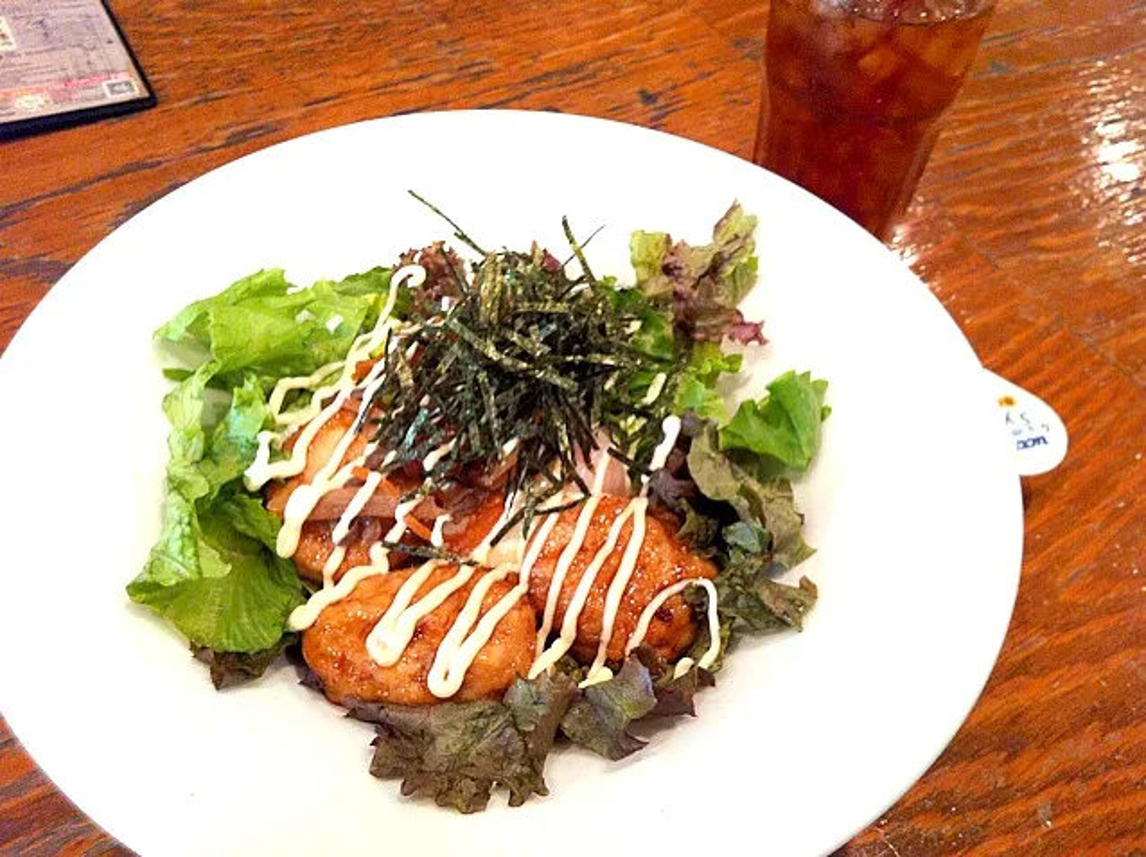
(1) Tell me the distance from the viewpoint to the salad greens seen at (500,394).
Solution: 0.399 m
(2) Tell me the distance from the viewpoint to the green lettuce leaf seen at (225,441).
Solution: 0.387 m
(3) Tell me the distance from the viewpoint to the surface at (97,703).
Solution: 0.328 m
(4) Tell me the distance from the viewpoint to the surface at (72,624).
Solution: 0.340 m
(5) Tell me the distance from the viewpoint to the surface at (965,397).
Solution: 0.379 m
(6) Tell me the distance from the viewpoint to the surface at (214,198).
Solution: 0.424 m
